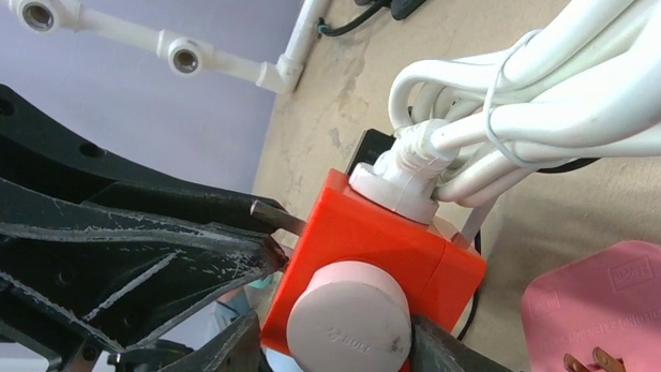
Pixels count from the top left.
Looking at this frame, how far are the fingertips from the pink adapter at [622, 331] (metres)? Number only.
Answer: 0.10
